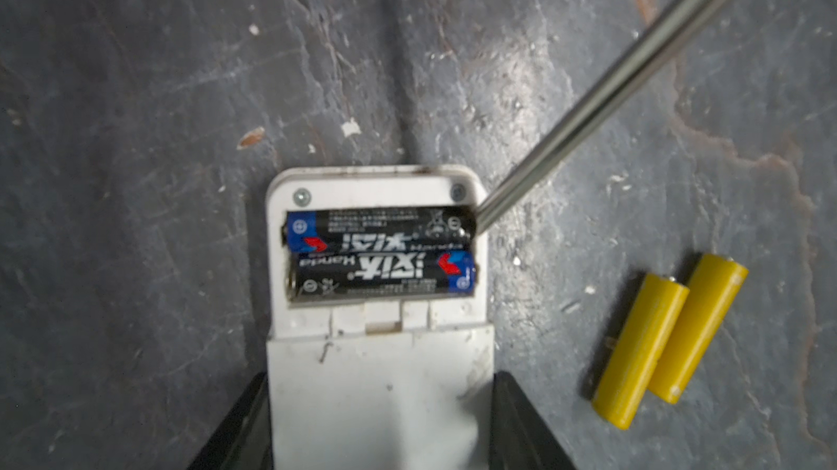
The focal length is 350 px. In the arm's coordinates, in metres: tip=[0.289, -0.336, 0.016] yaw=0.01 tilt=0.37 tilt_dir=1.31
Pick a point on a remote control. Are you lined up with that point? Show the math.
Remote control: at (376, 435)
Spot straight below the gripper: (379, 399)
Gap right in the picture ≈ -0.001 m
Gap up in the picture ≈ -0.002 m
Picture right, in the arm's axes = (cos(yaw), sin(yaw)) = (cos(0.01), sin(0.01)) = (1.000, 0.010)
Picture up, in the arm's axes = (-sin(yaw), cos(yaw)) = (-0.010, 1.000)
Move = gap right * picture right + gap up * picture up = -0.001 * (1.000, 0.010) + (-0.002) * (-0.010, 1.000) = (-0.001, -0.002) m
Goal = tip + move = (0.289, -0.336) + (-0.001, -0.002) = (0.288, -0.338) m
Distance to move = sqrt((-0.001)^2 + (-0.002)^2) = 0.002 m
Lined up (within 0.02 m)? 0.002 < 0.02, so yes
